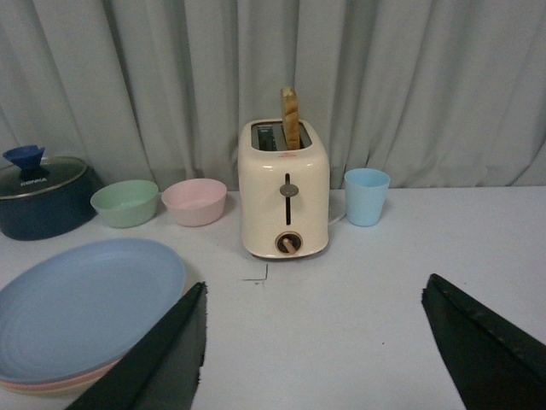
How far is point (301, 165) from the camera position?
44.5 centimetres

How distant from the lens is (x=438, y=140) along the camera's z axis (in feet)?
2.122

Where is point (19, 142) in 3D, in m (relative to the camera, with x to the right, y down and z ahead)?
(-0.488, -0.128, 0.646)

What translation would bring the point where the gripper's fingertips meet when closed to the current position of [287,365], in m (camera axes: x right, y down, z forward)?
(0.007, 0.144, 0.261)

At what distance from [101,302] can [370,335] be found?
0.345m

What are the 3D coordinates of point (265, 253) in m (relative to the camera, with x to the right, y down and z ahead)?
(-0.011, 0.064, 0.496)

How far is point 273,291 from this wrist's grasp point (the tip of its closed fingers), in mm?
370

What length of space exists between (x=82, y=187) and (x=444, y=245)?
0.634 meters

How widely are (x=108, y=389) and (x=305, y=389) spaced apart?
1.051 ft

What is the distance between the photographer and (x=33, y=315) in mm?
424

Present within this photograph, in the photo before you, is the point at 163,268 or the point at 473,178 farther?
the point at 473,178

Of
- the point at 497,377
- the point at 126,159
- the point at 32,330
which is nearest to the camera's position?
the point at 497,377

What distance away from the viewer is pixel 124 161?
0.674 m

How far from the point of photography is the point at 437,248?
53.9 centimetres

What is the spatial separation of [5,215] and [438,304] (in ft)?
2.200

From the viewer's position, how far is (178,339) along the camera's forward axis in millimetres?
78

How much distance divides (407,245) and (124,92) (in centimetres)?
55.3

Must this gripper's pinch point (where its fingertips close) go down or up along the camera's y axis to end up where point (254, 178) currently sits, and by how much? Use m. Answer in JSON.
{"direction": "up", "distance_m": 0.063}

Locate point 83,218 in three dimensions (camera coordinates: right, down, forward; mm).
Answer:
(-352, 17, 624)

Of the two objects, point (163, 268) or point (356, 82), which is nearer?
point (163, 268)

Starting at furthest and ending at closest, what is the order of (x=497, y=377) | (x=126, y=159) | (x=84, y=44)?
(x=126, y=159), (x=84, y=44), (x=497, y=377)

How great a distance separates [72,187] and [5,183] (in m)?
0.104

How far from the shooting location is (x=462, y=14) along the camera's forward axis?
53.5 centimetres

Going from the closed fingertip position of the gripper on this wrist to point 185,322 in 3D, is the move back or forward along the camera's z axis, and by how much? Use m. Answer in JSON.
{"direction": "back", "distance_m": 0.019}

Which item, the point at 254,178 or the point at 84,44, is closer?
the point at 254,178

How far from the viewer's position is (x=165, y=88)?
1.909 ft

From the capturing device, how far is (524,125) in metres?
0.626
